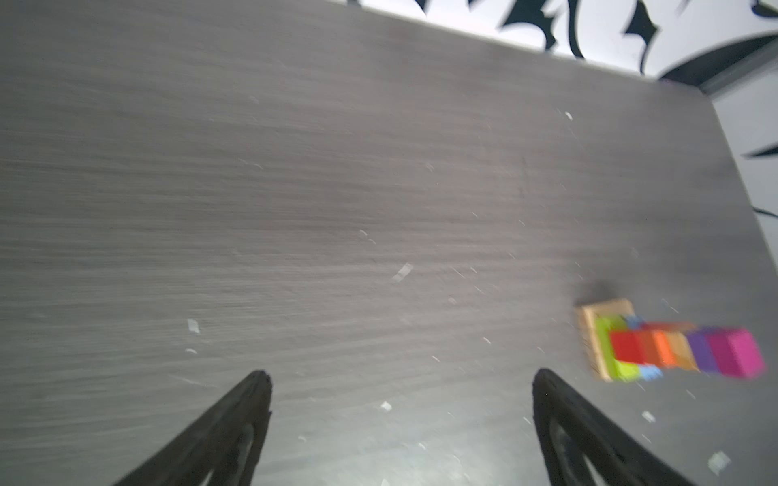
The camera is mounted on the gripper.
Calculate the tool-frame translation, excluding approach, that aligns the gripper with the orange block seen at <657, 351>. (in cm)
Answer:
right 24.6 cm and down 12.2 cm
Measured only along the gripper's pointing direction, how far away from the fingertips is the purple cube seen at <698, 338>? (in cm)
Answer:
10.9 cm
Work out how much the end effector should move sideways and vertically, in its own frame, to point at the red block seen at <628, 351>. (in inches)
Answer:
right 9.4 in and down 5.6 in
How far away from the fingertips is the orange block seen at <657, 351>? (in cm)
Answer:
29.8 cm
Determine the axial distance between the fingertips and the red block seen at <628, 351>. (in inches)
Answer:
5.3 in
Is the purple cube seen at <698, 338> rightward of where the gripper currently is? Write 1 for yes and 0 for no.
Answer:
1
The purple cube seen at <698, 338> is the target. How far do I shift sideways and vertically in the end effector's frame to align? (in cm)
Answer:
right 26.4 cm and down 9.7 cm
